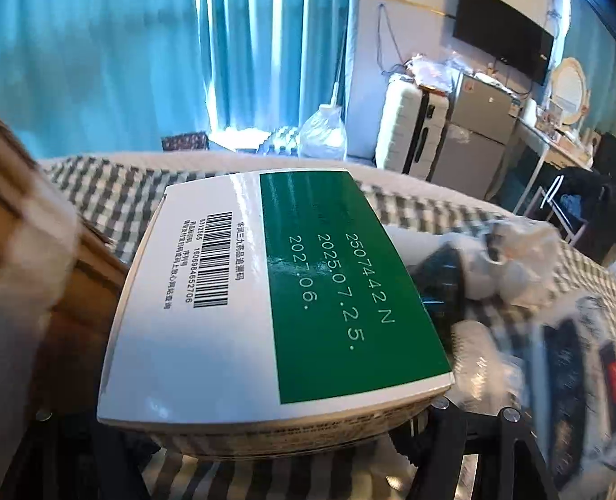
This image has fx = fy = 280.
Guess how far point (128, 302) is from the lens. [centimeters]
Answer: Point (128, 302) sits about 6.5 cm away.
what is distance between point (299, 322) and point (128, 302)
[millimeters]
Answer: It's about 49 mm.
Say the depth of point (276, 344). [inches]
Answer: Looks like 2.3 in.
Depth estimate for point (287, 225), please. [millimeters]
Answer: About 93 mm from the camera.
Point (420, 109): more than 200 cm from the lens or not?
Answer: no
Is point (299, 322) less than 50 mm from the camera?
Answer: no
